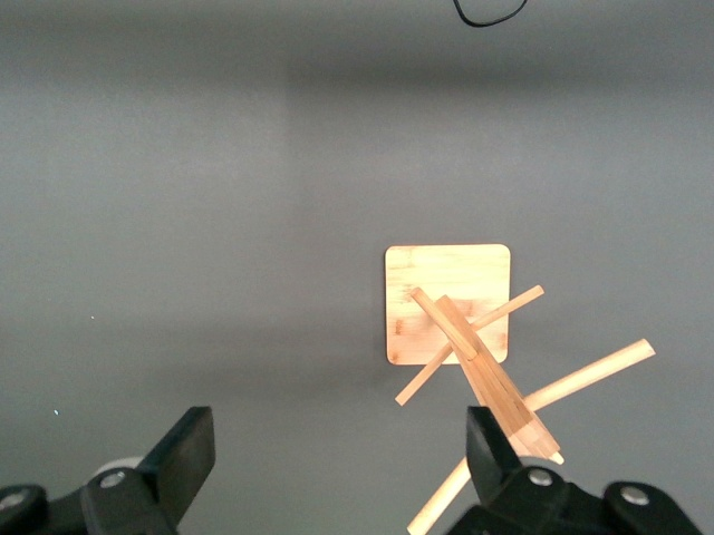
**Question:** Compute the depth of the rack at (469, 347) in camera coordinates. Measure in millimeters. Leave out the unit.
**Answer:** 361

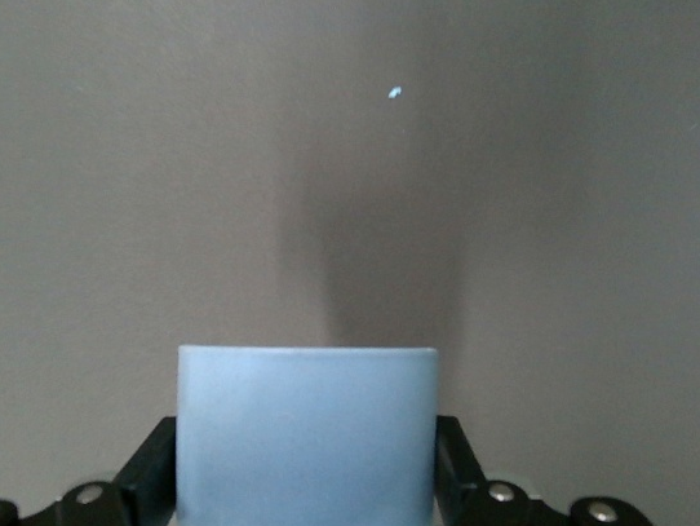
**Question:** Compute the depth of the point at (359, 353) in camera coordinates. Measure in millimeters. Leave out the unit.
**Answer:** 124

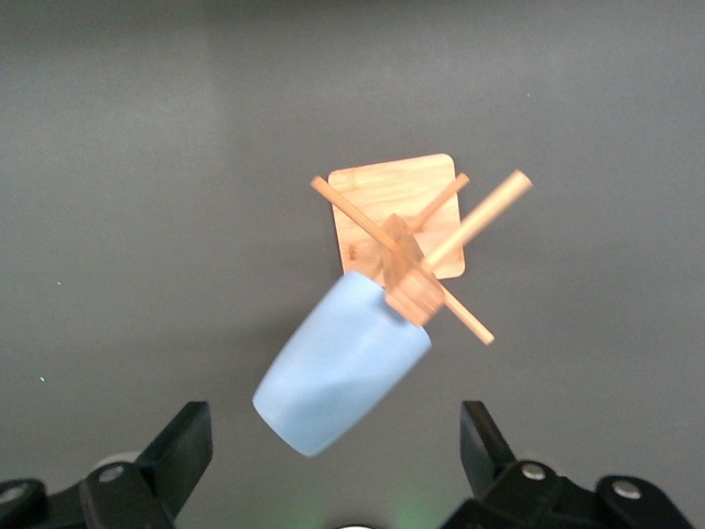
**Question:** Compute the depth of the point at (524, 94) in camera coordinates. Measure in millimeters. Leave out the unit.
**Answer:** 534

